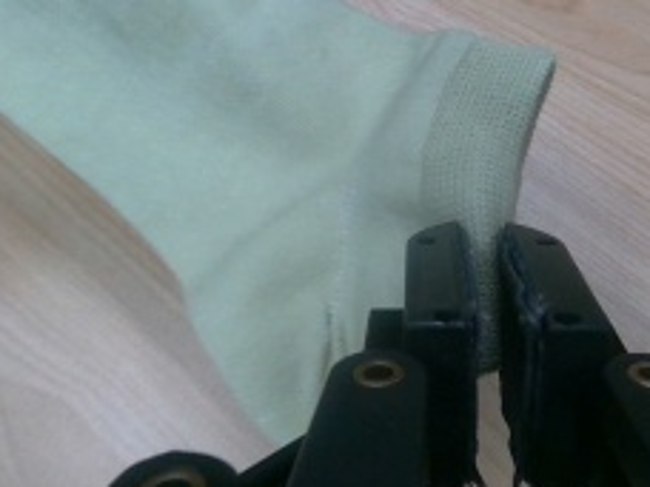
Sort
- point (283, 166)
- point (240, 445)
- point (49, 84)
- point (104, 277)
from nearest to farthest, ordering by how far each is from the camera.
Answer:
1. point (283, 166)
2. point (49, 84)
3. point (240, 445)
4. point (104, 277)

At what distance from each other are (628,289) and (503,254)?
0.117 m

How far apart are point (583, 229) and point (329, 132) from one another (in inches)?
4.31

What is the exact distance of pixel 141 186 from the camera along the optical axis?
14.3cm

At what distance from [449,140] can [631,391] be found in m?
0.046

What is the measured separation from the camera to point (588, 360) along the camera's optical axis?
7.1cm

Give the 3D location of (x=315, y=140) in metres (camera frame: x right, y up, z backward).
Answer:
(-0.001, 0.019, -0.119)

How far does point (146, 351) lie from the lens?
20.2 cm

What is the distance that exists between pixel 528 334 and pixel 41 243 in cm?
19.0

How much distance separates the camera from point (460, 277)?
0.076m

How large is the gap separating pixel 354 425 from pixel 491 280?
0.037 metres

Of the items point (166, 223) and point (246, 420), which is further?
point (246, 420)

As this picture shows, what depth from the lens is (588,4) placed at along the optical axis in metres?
0.216

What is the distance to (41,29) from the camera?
0.160 metres

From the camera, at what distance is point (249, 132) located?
129 millimetres

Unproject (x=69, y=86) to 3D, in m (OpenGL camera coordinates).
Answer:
(-0.059, 0.037, -0.157)

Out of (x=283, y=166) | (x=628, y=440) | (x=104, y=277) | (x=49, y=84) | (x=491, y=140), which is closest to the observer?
(x=628, y=440)

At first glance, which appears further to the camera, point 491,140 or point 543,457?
point 491,140

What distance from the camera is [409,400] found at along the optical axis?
64 millimetres

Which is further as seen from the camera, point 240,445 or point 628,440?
point 240,445

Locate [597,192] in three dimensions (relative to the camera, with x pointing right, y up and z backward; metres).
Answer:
(0.089, 0.017, -0.192)

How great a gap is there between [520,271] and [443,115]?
2.9 centimetres

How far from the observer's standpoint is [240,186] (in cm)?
12.7
